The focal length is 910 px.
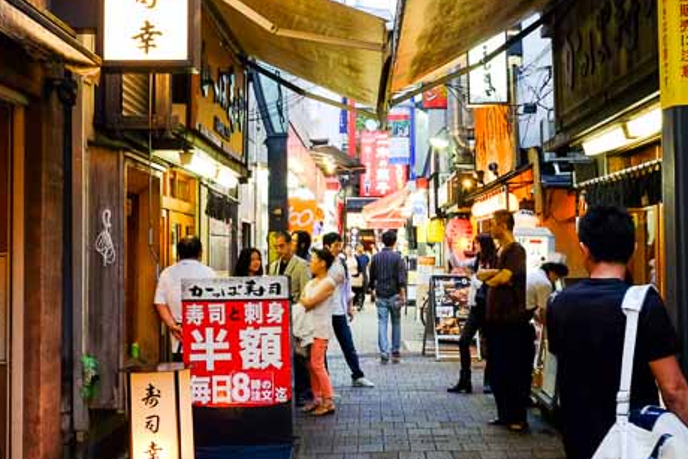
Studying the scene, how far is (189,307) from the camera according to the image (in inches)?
322

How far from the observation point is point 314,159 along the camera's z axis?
34.0 metres

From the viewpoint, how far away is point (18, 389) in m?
7.07

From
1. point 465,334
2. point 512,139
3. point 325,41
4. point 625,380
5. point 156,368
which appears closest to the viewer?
point 625,380

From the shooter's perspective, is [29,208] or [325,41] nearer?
[29,208]

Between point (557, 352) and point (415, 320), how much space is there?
2059 centimetres

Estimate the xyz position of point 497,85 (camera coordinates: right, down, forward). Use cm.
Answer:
(291, -273, 1720)

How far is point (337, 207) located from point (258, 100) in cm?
3237

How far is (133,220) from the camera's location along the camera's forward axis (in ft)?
35.2

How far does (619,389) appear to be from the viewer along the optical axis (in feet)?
11.8

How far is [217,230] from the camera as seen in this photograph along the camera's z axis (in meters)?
16.1

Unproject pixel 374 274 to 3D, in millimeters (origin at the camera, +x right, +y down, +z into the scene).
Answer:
(537, 785, 16003)

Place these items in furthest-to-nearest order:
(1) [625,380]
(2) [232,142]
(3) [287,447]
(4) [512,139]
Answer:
(4) [512,139]
(2) [232,142]
(3) [287,447]
(1) [625,380]

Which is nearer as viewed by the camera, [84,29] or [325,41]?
[84,29]

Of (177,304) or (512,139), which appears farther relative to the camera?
(512,139)

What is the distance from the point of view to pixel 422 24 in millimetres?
8196

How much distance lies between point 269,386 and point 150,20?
3.34 meters

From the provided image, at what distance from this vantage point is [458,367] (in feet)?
50.2

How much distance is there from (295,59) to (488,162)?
33.4ft

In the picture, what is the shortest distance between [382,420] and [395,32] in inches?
189

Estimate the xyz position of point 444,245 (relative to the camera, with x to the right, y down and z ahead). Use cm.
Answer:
(321, 52, 2899)

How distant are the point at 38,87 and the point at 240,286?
8.07 feet

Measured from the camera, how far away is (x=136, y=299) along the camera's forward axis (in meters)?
10.7
